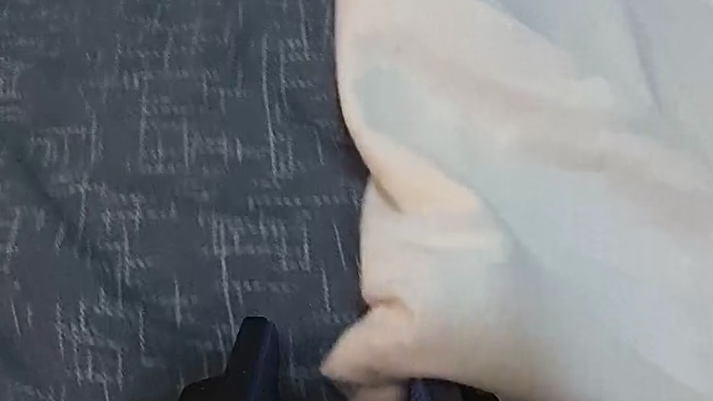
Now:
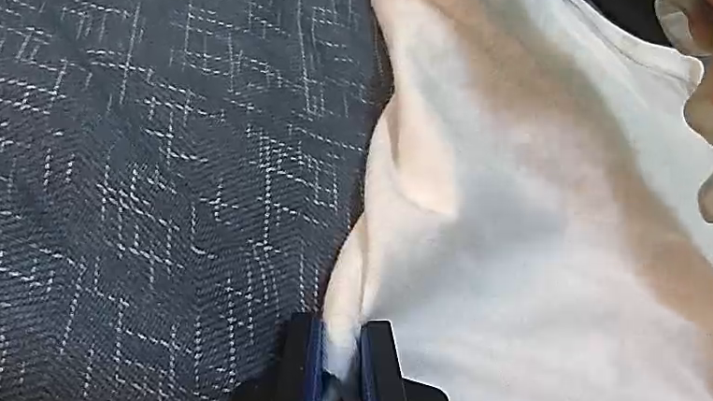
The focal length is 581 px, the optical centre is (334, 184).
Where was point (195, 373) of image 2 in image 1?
out of view
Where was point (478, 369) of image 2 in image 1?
out of view
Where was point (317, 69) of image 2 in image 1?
[285, 120]
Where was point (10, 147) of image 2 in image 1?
out of view
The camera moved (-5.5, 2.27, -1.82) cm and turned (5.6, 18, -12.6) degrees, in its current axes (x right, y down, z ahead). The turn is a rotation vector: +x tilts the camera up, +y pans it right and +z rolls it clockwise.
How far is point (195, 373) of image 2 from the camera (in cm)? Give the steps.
Same point in image 1: out of view, so can't triangulate
Depth by eye: about 9.7 cm
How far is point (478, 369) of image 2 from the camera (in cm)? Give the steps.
Same point in image 1: out of view, so can't triangulate
Depth by eye: about 13.2 cm
